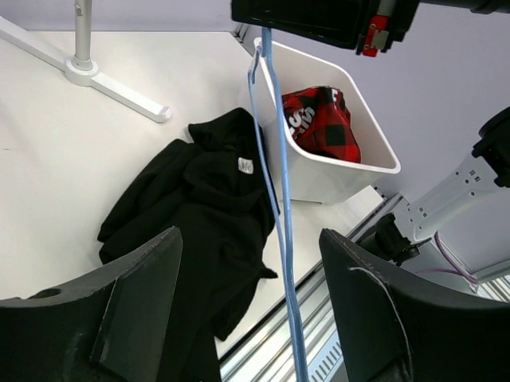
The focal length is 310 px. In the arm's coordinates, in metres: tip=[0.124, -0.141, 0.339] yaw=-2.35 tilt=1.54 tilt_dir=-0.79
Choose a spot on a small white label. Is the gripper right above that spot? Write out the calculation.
Small white label: pixel (245, 163)
Going straight down, the gripper lands at: (137, 356)
Error right in the picture ≈ 0.109 m
Error up in the picture ≈ 0.330 m
Picture right, in the arm's axes = (cos(yaw), sin(yaw)) = (cos(-2.35), sin(-2.35)) = (-0.703, -0.711)
Picture up, in the arm's axes = (-sin(yaw), cos(yaw)) = (0.711, -0.703)
Move = error right × picture right + error up × picture up = 0.109 × (-0.703, -0.711) + 0.330 × (0.711, -0.703) = (0.158, -0.309) m
Target = tip + move = (0.124, -0.141) + (0.158, -0.309) = (0.282, -0.450) m
Length of the move = √(0.158² + (-0.309)²) = 0.347 m
Lined up (within 0.02 m)? 0.347 ≥ 0.02, so no
